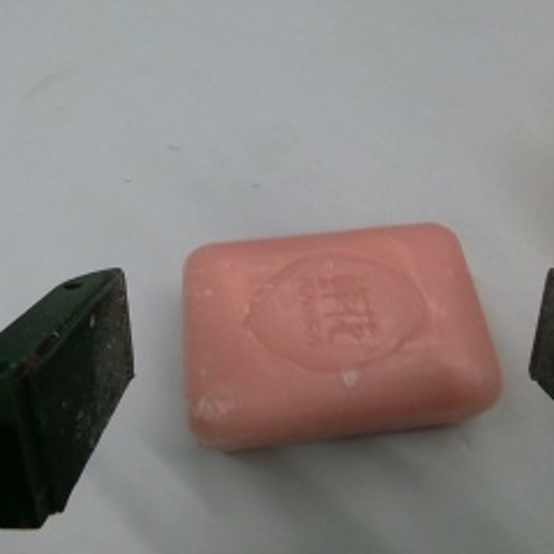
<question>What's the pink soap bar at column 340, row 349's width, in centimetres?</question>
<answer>5.1 centimetres, roughly.</answer>
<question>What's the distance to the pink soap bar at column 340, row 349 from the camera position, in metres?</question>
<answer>About 0.119 metres.</answer>
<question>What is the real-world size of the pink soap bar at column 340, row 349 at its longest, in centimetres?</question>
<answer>It's about 7.3 centimetres long.</answer>
